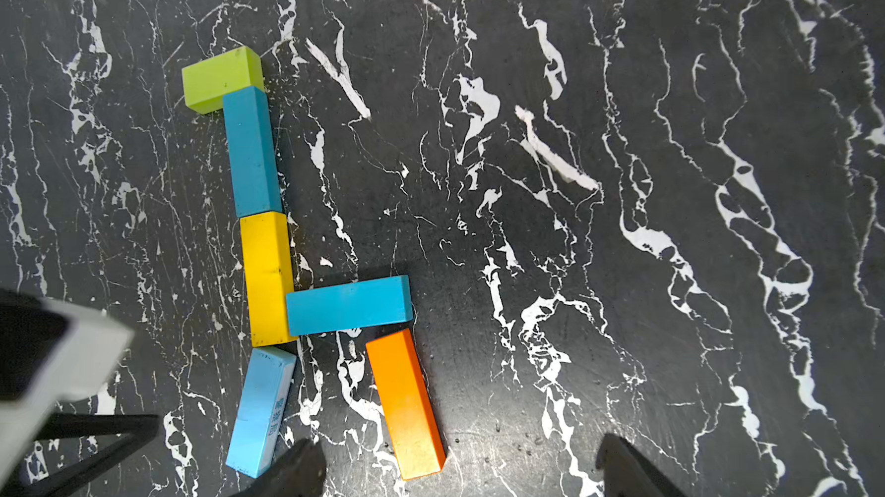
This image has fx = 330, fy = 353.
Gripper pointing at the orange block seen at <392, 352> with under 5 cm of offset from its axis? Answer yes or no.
no

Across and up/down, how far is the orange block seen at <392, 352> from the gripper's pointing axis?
left by 4.9 cm and down by 6.2 cm

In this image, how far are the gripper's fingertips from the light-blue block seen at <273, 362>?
20.4 cm

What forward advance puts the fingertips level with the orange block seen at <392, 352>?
11.4 cm

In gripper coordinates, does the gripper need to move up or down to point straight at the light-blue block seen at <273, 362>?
down

